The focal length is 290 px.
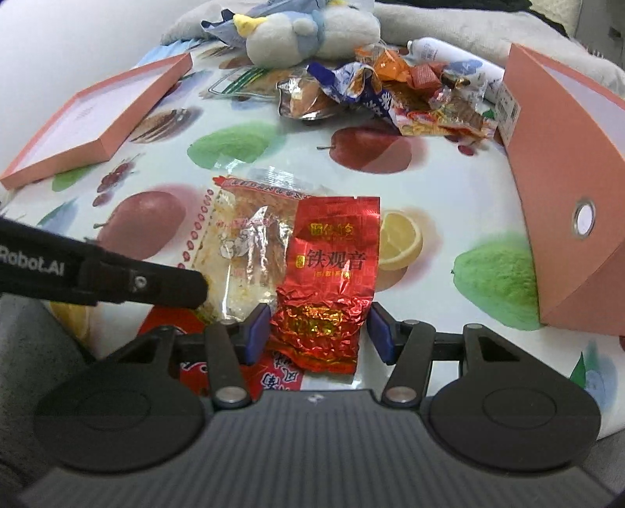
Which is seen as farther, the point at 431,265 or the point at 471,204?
the point at 471,204

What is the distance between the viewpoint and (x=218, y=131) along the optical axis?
0.301 metres

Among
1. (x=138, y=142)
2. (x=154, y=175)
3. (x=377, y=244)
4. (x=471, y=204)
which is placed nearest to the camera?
(x=377, y=244)

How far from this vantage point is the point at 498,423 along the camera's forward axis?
0.134 feet

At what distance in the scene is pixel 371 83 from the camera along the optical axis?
254 mm

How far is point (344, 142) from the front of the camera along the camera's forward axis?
0.915 ft

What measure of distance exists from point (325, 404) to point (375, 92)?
28.5cm

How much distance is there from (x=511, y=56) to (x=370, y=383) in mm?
383

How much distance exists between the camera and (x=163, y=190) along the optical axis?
24.0 cm

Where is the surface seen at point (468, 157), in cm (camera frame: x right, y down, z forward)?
(15.7, -8.9, 26.5)

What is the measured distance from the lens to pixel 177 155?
0.909ft

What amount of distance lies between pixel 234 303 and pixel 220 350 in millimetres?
77

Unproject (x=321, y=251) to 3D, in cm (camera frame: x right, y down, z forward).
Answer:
(0.2, 0.5, 15.7)

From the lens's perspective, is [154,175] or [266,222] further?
[154,175]

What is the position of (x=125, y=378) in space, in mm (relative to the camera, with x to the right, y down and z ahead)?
(-46, 33, 53)

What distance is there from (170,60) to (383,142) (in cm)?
47.3

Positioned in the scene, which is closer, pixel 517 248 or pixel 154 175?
pixel 517 248

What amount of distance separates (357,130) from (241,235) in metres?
0.191

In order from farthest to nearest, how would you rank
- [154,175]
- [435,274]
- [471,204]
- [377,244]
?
1. [154,175]
2. [471,204]
3. [435,274]
4. [377,244]

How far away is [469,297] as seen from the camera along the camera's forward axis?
0.176 meters

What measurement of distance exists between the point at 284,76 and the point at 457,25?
0.398 metres

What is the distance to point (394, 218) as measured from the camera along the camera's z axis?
218mm

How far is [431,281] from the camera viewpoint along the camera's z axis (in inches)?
7.27
